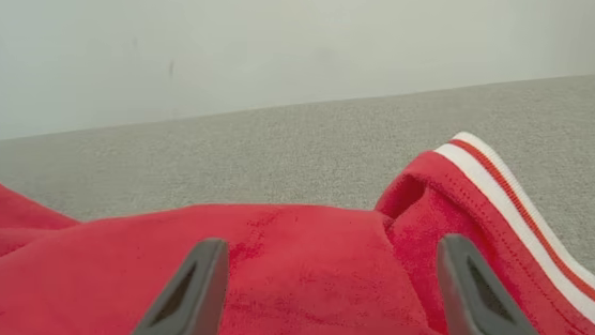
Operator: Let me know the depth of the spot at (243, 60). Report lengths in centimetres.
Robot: 65.7
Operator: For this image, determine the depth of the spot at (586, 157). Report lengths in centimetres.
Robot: 32.7
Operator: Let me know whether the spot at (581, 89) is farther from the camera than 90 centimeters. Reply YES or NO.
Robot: NO
